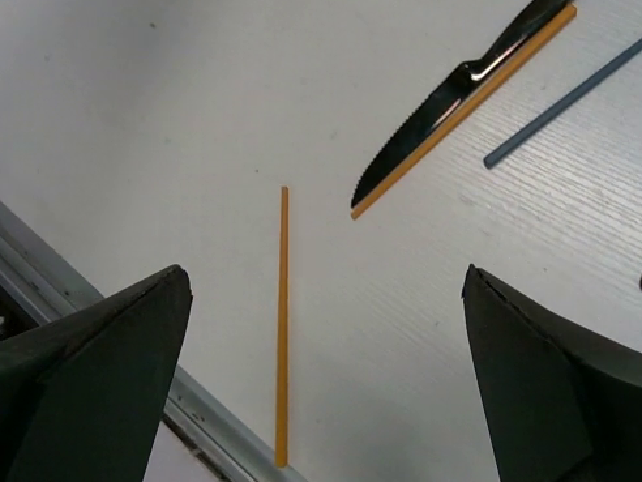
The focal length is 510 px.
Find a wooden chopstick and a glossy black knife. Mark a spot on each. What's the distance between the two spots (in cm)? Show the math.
Wooden chopstick: at (569, 12), depth ≈ 30.9 cm
Glossy black knife: at (470, 75), depth ≈ 32.7 cm
Gap across the image ≈ 6.6 cm
Depth gap = 32.7 - 30.9 = 1.8 cm
Straight-line distance = √(gap across the image² + depth gap²) = √(6.6² + 1.8²) = 6.8 cm
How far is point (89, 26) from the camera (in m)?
0.457
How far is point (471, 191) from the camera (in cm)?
32.0
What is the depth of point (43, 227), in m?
0.446
